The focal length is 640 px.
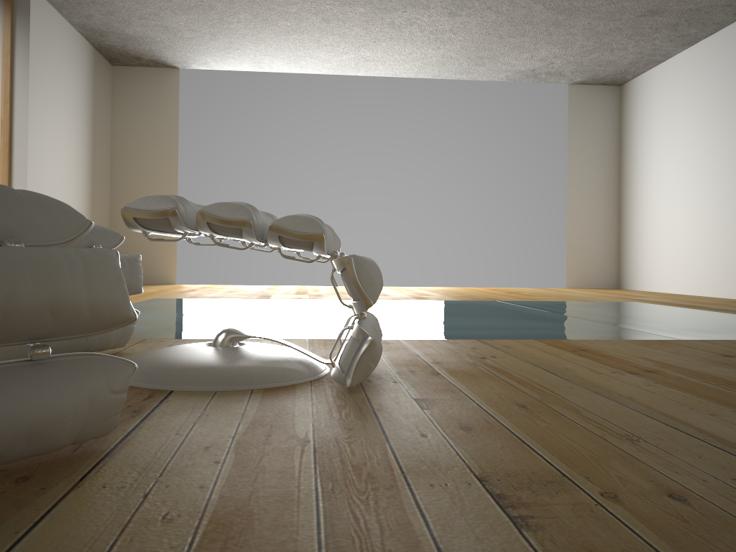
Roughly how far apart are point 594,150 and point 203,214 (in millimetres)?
7101

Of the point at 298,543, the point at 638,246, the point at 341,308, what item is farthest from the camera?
the point at 638,246

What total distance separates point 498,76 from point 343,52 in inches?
76.2

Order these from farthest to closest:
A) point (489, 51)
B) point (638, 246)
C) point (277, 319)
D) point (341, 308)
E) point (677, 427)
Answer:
point (638, 246) → point (489, 51) → point (341, 308) → point (277, 319) → point (677, 427)

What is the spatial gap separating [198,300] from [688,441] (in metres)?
3.86

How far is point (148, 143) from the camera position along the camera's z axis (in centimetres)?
718

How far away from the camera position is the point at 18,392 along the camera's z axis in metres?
0.81

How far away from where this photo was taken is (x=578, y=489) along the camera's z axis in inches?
31.9

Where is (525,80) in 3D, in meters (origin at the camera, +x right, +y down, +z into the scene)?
(1.86, -2.08, 7.53)

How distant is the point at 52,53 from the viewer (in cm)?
549

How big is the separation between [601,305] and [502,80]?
392 centimetres

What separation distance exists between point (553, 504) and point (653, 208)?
6.86 m

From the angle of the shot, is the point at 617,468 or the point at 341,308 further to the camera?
the point at 341,308

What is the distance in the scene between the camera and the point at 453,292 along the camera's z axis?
608 centimetres

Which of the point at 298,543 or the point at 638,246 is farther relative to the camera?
the point at 638,246

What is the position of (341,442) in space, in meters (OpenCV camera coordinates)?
(-0.04, 0.29, 1.01)

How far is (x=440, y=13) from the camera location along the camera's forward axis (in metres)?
5.53

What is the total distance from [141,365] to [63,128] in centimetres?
502

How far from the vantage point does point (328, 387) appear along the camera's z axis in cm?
145

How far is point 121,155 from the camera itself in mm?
7151

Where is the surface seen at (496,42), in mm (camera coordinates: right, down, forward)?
(1258, -2099, 6245)

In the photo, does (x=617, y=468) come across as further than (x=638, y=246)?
No

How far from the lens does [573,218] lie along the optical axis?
25.1 ft
